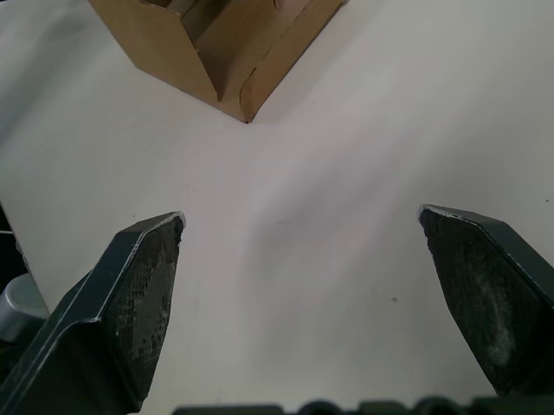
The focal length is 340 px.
depth at the point at (309, 168) = 16 centimeters.
the point at (453, 246) distance to camera = 9 centimeters.
range offset the point at (149, 46) behind the point at (453, 262) = 11 centimeters.
farther target (the point at (153, 81), the point at (375, 240)) = The point at (153, 81).
depth at the point at (287, 106) = 18 centimeters.
